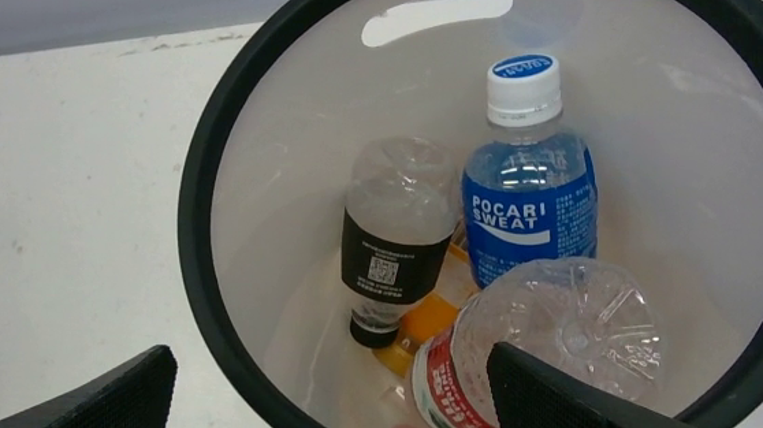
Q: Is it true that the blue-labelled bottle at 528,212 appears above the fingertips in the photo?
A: Yes
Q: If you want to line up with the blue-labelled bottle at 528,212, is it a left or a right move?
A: Right
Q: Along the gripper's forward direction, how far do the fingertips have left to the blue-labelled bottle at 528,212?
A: Around 9.3 cm
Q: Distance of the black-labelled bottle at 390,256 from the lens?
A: Around 27.2 cm
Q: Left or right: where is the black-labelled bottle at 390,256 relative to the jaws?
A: Right
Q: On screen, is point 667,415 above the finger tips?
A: No
